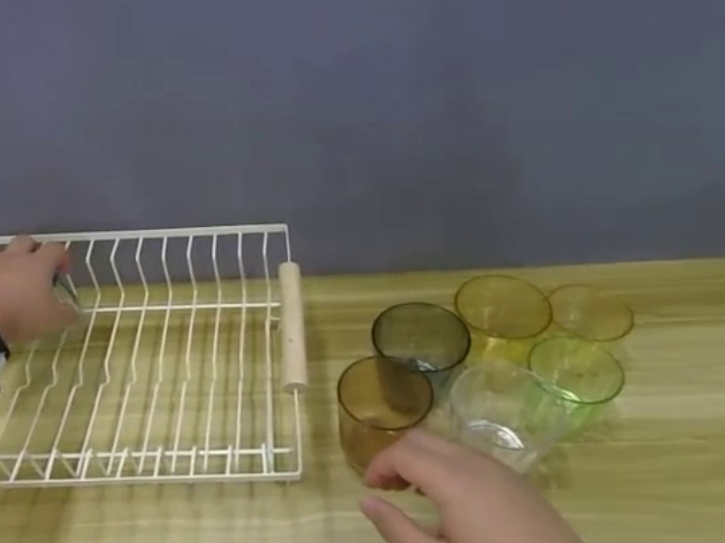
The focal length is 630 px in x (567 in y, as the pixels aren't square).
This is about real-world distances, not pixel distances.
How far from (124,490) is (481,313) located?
38.0cm

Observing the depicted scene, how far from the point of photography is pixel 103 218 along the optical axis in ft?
2.032

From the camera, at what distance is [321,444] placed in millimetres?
574

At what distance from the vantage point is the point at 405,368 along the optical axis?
0.538 m

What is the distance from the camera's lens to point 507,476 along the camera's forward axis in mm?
379

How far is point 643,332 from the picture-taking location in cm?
70.6

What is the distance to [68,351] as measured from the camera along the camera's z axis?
1.903ft

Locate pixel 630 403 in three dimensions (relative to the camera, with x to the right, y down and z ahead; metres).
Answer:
(0.236, 0.131, 0.619)

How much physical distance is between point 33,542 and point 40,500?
3.9 cm

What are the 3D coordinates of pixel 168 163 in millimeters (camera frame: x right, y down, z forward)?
(-202, -125, 629)

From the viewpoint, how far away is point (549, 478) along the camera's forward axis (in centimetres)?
56.4

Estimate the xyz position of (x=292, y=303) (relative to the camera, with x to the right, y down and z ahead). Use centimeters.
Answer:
(-5.9, 3.0, 52.3)

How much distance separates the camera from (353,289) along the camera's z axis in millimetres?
723

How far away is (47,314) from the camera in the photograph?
0.471 meters
